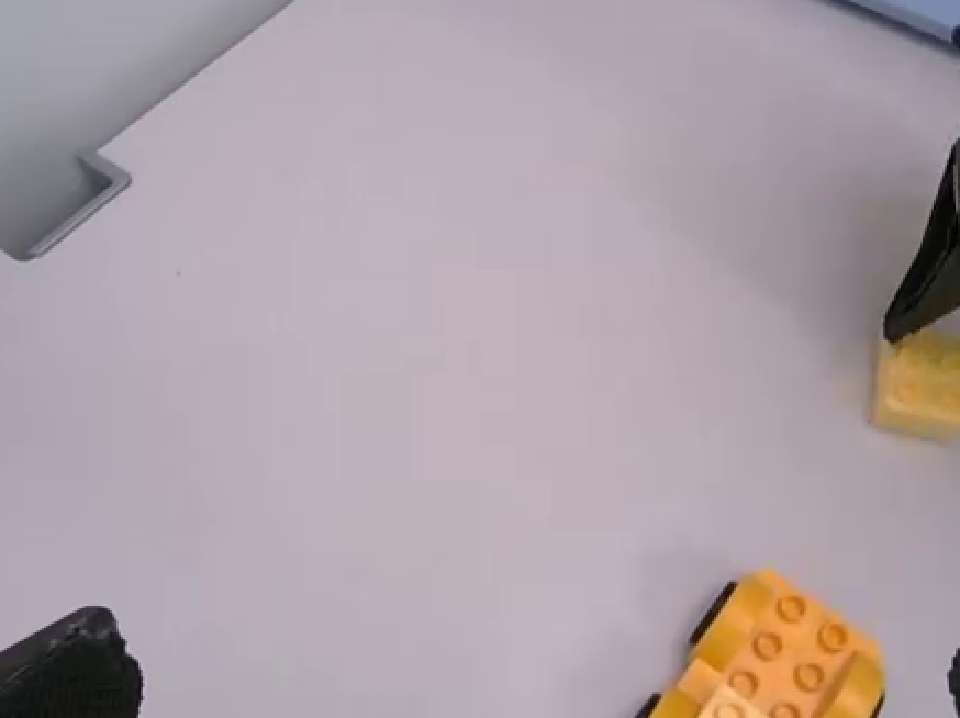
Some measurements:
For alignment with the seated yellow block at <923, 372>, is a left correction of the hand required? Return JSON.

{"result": false}

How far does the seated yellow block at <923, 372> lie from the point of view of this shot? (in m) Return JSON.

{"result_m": 0.344}

